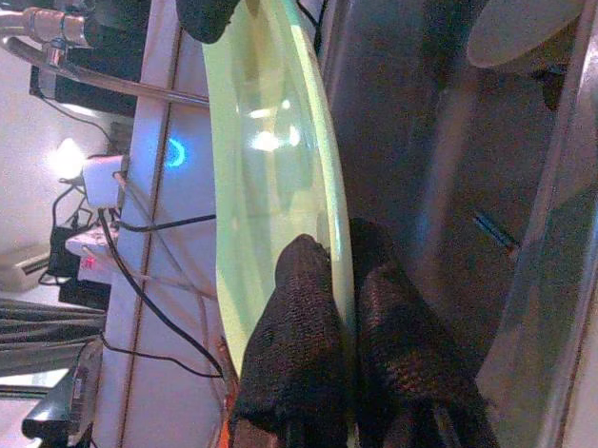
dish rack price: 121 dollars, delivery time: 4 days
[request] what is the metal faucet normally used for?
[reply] running water
[request] the depth at point (x=172, y=279) (inches)? Tell me briefly.
[reply] Point (x=172, y=279) sits 21.8 inches from the camera.
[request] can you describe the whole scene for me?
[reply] the view is turned sideways and shows black gripper fingers holding the rim of a pale green container at a metal sink. a pale round dish sits in the sink, and there's a faucet nearby. cables run along the light surface beside it, with a bright light in the background.
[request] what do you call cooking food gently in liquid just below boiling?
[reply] simmering
[request] the depth at point (x=105, y=399) (inches)? Use a full sentence.
[reply] In this image, the depth of point (x=105, y=399) is roughly 21.4 inches.
[request] Taking 22 inches as the threshold, is the point at pixel (x=496, y=229) beyond it from the camera? Yes or no?
[reply] no
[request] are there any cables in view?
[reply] yes, there are several cables in view.
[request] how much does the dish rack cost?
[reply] 121 dollars
